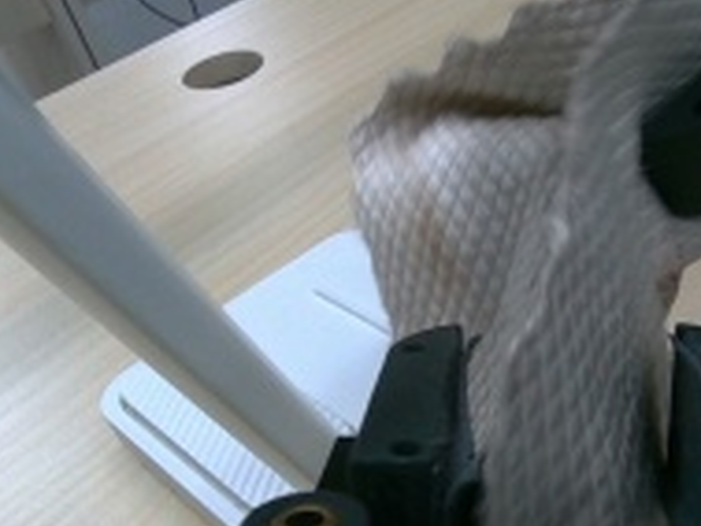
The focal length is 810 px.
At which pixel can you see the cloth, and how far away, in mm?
(554,350), 87 mm

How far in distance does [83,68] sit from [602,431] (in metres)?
1.79

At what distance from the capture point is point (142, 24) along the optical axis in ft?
7.49

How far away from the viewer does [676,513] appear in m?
0.08

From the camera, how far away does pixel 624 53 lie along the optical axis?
0.335 ft

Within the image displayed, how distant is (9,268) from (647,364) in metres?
0.35

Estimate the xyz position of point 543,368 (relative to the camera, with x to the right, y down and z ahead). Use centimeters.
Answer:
(2.1, 1.2, 8.7)

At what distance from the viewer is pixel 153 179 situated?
1.401 ft

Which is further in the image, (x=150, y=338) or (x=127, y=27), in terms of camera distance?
(x=127, y=27)

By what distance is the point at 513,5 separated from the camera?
499 millimetres

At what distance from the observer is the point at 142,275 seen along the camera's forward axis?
0.11 metres

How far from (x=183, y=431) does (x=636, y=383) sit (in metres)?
0.18

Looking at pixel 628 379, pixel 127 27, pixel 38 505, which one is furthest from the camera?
pixel 127 27

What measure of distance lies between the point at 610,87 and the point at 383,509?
0.199ft

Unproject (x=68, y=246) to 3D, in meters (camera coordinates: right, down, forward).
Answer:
(-0.031, -0.002, 0.099)

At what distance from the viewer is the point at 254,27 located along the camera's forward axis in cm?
56.1

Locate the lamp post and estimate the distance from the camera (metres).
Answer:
[35, 201], 0.095 metres

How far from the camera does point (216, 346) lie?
0.12 meters

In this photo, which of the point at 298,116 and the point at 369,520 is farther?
the point at 298,116
